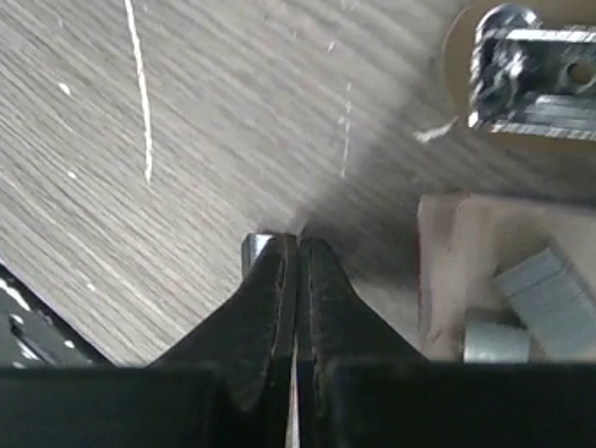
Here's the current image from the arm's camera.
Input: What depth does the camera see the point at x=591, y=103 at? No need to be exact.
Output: about 10 centimeters
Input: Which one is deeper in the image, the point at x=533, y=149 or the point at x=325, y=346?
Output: the point at x=533, y=149
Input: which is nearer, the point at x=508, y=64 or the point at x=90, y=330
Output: the point at x=508, y=64
